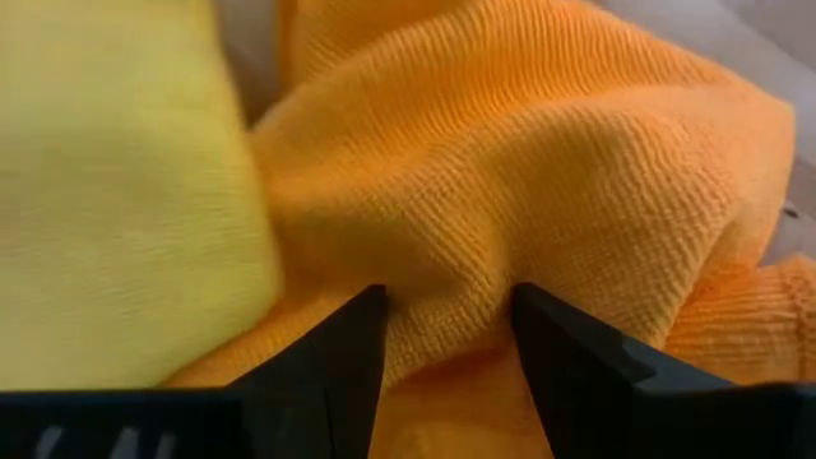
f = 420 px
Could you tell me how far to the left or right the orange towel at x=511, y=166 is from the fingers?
1.2cm right
